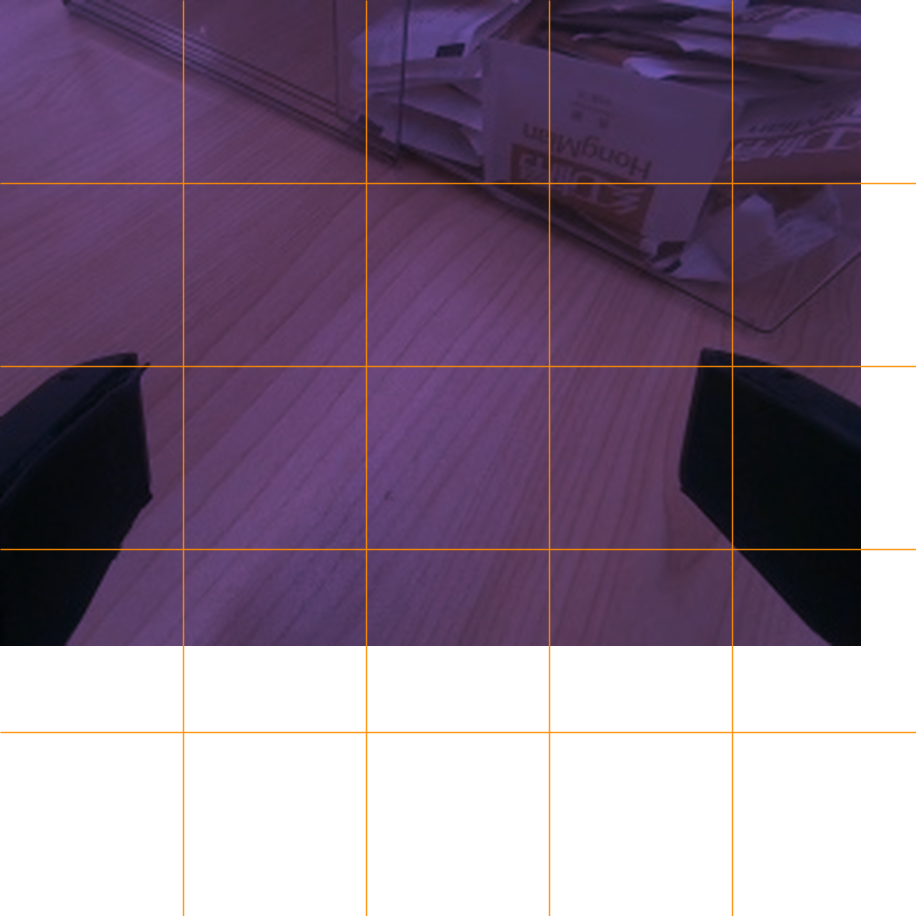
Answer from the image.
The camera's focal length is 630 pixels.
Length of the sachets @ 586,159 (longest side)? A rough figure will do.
I'd put the sachets @ 586,159 at 65mm.
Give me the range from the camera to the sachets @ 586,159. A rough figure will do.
Around 177mm.
